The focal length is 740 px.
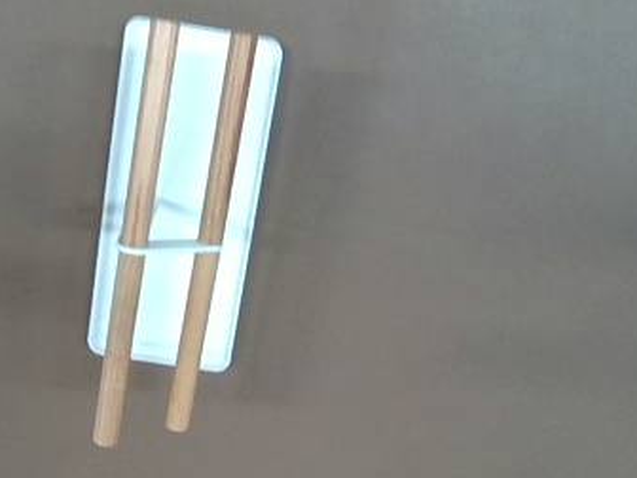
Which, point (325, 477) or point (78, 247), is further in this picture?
point (325, 477)

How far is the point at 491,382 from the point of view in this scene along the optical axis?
1.905ft

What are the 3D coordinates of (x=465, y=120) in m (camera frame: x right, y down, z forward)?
(0.100, -0.082, 0.528)

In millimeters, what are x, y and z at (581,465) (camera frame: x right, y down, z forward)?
(204, 179, 608)

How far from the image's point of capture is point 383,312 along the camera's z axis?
55.5cm

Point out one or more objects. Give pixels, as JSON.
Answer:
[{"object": "rack", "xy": [177, 239]}]

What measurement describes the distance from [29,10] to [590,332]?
1.528 feet

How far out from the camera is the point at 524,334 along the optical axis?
0.574 meters

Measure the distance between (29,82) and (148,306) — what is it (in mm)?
176

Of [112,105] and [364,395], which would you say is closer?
[112,105]

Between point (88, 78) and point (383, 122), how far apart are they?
20.5 cm

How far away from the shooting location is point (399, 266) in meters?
0.548

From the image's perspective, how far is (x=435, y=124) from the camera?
526 mm

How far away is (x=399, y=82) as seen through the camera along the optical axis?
515mm

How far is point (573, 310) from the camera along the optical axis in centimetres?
57.4

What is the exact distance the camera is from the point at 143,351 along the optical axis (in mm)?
524

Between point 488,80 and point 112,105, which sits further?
point 488,80

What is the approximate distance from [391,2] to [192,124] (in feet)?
0.509
